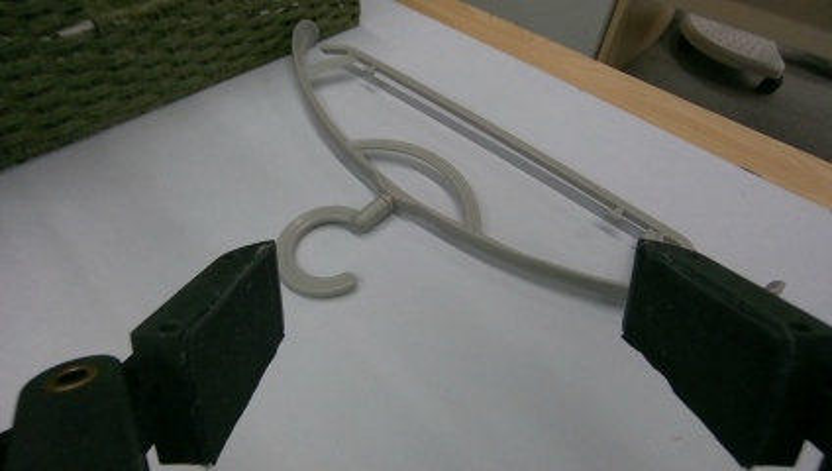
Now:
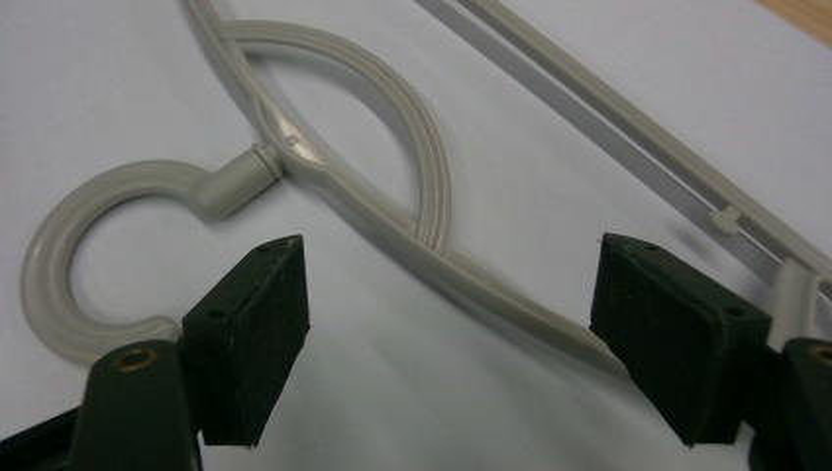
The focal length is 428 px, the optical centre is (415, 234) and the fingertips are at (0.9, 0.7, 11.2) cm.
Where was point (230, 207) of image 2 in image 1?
[371, 225]
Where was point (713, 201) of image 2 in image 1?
[609, 206]
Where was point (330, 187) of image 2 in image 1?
[420, 213]
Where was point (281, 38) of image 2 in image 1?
[382, 147]
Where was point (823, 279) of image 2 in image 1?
[664, 235]
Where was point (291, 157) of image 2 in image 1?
[400, 199]
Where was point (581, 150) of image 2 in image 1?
[543, 190]
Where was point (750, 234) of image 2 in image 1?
[629, 219]
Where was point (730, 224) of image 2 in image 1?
[619, 216]
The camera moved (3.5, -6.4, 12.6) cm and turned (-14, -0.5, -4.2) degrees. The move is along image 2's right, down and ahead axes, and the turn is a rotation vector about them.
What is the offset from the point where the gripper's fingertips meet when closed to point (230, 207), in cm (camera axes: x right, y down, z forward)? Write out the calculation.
In image 1: (371, 225)
Lens distortion: small
Corrected for the turn = (371, 225) rotated by (14, 0.5, 4.2) degrees = (378, 115)
Parallax in x = 378 - 230 = 148 px
Pixels from centre = 378 - 415 = -37 px
Depth = (focal length * move right - pixels from centre * move ahead) / parallax = (428 * 3.5 - (-37) * 12.6) / 148 = (1498 - (-466.2)) / 148 = 1964.2 / 148 = 13.3 cm
Right of the camera = (x - centre x) * depth / focal length = (230 - 415) * 13.3 / 428 = -5.7 cm
Down from the camera = (y - centre y) * depth / focal length = (207 - 234) * 13.3 / 428 = -0.8 cm
Offset = (right, down, depth) - fingertips = (-5.7, -0.8, 13.3) - (0.9, 0.7, 11.2) = (-6.6, -1.5, 2.1) cm
If I closed now, would that point be between the fingertips? no
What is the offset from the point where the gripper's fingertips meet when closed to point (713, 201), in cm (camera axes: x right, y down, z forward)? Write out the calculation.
In image 1: (609, 206)
Lens distortion: small
Corrected for the turn = (609, 206) rotated by (14, 0.5, 4.2) degrees = (628, 112)
Parallax in y = 112 - 201 = -89 px
Pixels from centre = 112 - 234 = -122 px
Depth = (focal length * move down - pixels from centre * move ahead) / parallax = (428 * (-6.4) - (-122) * 12.6) / (-89) = (-2739.2 - (-1537.2)) / (-89) = -1202 / (-89) = 13.5 cm
Right of the camera = (x - centre x) * depth / focal length = (713 - 415) * 13.5 / 428 = 9.4 cm
Down from the camera = (y - centre y) * depth / focal length = (201 - 234) * 13.5 / 428 = -1.0 cm
Offset = (right, down, depth) - fingertips = (9.4, -1.0, 13.5) - (0.9, 0.7, 11.2) = (8.5, -1.7, 2.3) cm
If I closed now, would that point be between the fingertips? no
